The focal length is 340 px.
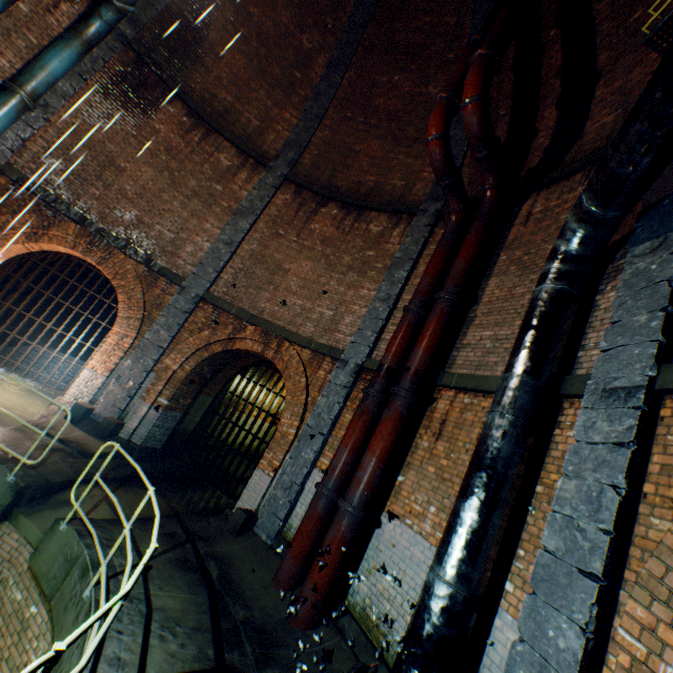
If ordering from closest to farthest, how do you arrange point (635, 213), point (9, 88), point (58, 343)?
point (635, 213), point (9, 88), point (58, 343)

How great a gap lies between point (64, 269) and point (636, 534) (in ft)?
61.7

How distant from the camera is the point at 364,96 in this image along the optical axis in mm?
11609

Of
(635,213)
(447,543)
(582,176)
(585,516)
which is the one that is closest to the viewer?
(585,516)

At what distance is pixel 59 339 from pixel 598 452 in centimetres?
2457

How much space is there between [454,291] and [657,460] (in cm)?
424

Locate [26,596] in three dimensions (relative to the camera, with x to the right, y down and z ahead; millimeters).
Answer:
(-4591, 3858, 4988)

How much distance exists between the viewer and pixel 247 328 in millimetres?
9727

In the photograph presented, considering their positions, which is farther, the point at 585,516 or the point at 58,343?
the point at 58,343

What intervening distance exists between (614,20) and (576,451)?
31.1 feet

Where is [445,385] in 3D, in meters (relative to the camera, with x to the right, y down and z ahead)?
(2.02, 0.91, 6.24)

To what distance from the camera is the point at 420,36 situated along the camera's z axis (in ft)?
35.2

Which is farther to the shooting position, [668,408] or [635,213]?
[635,213]

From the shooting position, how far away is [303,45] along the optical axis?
11.4 metres

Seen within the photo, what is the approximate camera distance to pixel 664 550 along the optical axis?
8.10ft

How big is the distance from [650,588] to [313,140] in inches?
516

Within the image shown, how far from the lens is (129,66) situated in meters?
9.62

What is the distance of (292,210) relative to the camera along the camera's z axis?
440 inches

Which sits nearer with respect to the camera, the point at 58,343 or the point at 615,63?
the point at 615,63

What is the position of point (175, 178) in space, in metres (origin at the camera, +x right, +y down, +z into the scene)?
(-5.00, -4.90, 10.41)

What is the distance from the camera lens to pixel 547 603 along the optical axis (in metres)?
3.03

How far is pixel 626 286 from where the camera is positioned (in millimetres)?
4109

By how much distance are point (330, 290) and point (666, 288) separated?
7.32m
